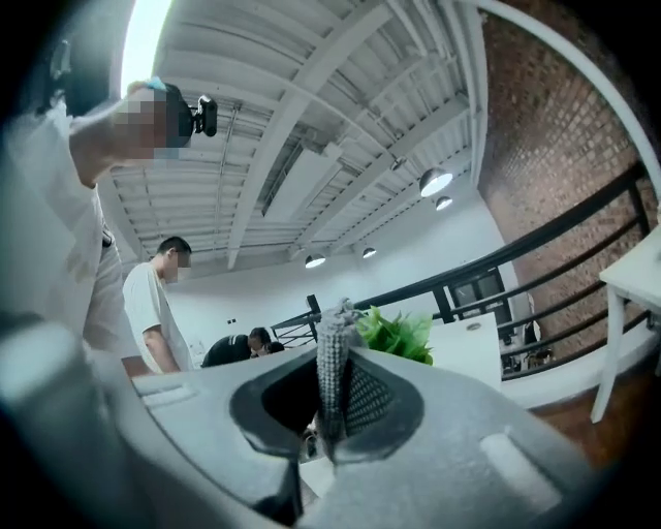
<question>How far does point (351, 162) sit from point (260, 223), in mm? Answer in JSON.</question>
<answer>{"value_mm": 2138}</answer>
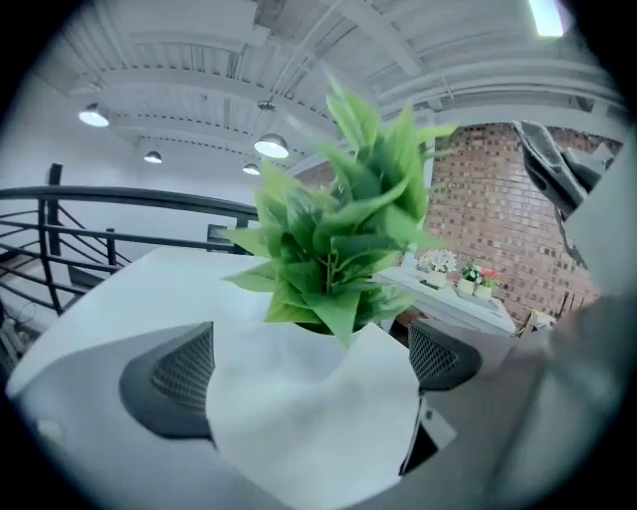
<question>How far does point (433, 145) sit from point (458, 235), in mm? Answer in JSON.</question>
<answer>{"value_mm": 935}</answer>
